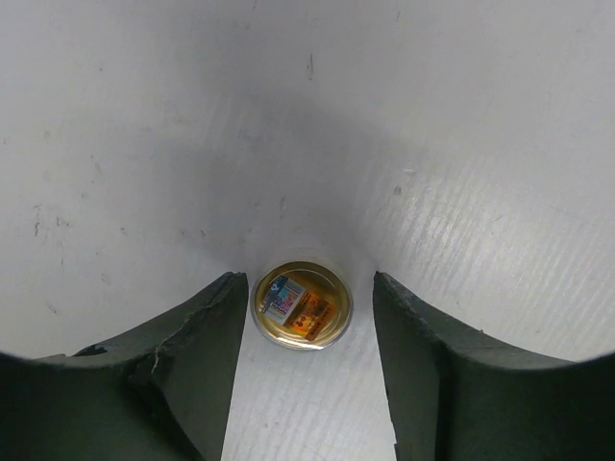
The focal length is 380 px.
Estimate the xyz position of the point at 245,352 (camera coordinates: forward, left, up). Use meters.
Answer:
(0.164, 0.027, -0.052)

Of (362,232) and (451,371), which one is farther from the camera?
(362,232)

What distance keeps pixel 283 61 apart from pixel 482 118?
0.075 metres

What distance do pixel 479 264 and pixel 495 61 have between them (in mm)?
75

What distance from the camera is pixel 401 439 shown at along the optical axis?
10.2 cm

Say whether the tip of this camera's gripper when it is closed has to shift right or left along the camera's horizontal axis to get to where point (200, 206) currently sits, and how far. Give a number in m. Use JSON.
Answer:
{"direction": "left", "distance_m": 0.043}

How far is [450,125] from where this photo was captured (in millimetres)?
137

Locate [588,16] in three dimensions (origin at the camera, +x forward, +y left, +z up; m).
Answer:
(0.126, -0.094, 0.073)

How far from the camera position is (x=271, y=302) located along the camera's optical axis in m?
0.142

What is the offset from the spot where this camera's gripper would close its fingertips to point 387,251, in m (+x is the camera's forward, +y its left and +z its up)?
(0.000, -0.031, 0.011)

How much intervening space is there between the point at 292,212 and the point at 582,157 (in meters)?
0.109

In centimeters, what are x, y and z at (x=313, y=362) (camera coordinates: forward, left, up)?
(16.3, -0.3, -5.6)

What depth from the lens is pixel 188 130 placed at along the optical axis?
14.2 cm

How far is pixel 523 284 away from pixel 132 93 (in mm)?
169

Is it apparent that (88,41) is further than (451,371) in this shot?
Yes

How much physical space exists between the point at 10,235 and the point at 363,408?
169 millimetres

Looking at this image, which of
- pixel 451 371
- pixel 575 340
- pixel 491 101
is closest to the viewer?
pixel 451 371

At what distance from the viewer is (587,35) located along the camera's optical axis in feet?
0.417

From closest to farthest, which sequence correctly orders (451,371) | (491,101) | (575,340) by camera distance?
1. (451,371)
2. (491,101)
3. (575,340)

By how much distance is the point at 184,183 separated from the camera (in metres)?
0.147

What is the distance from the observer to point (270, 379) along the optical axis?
16.6cm

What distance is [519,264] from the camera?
148 millimetres

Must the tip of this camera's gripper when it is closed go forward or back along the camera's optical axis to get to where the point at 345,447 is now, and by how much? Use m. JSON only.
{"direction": "forward", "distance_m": 0.024}

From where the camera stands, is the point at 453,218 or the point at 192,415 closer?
the point at 192,415

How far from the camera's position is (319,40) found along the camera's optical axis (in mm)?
132

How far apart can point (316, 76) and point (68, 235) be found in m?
0.119

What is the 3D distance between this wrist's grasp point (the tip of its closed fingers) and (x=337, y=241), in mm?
19
